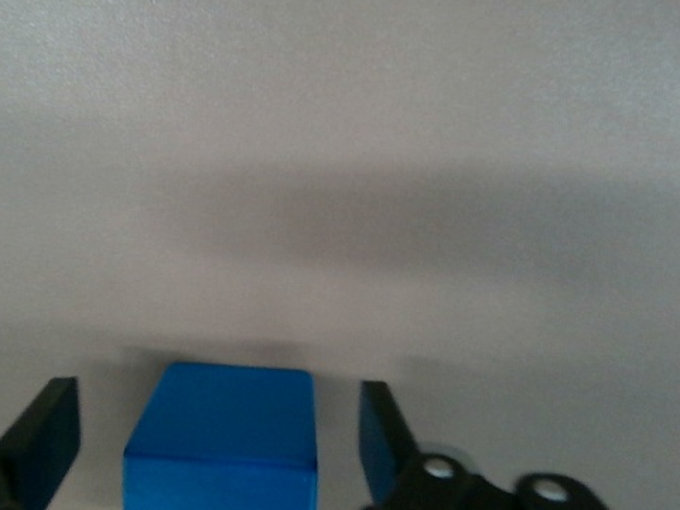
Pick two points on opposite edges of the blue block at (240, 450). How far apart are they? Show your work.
True size ≈ 5.0 cm
Edge pixels: (125, 450), (317, 450)
Size in the image = 317 - 125 = 192 px
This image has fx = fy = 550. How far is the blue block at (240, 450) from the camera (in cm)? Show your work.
Distance = focal length * true size / size in the image = 550 * 5.0 / 192 = 14.3 cm
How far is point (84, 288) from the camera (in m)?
0.191
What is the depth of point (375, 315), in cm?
18.6
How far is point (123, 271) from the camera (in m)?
0.189
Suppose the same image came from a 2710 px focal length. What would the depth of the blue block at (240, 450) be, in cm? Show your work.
Distance = focal length * true size / size in the image = 2710 * 5.0 / 192 = 70.6 cm
